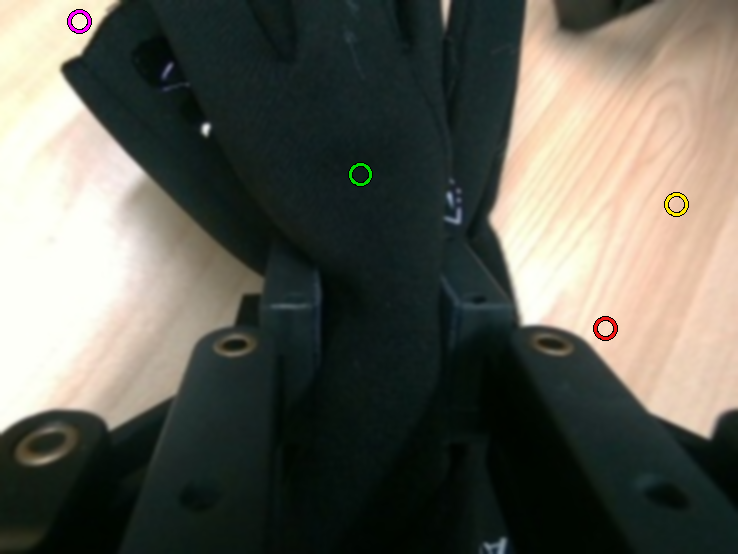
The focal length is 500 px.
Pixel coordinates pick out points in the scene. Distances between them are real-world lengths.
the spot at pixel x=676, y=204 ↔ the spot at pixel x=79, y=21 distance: 213 millimeters.
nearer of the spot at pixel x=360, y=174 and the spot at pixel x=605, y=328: The spot at pixel x=360, y=174.
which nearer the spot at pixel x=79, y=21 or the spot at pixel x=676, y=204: The spot at pixel x=79, y=21.
